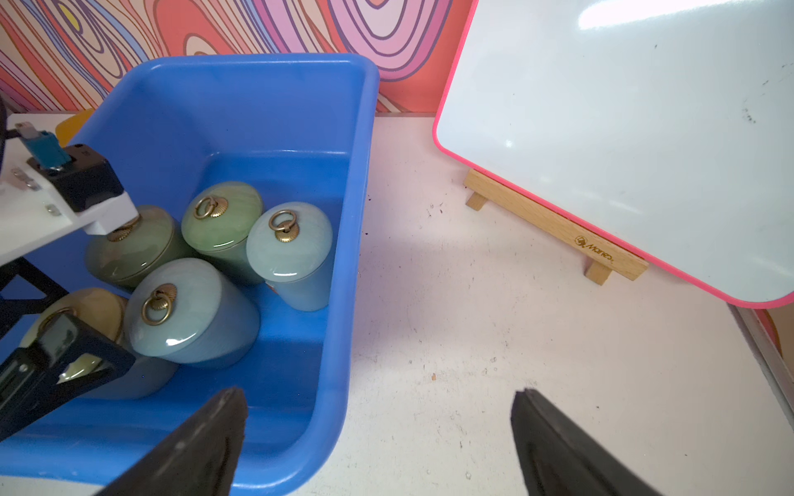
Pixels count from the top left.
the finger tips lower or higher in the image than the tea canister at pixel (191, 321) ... lower
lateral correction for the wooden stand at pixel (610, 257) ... right
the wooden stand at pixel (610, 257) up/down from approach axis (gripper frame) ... down: 4.5 centimeters
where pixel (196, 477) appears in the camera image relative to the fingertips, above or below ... below
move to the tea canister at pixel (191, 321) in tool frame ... left: 15.6 centimeters, then down: 6.1 centimeters, then forward: 11.1 centimeters
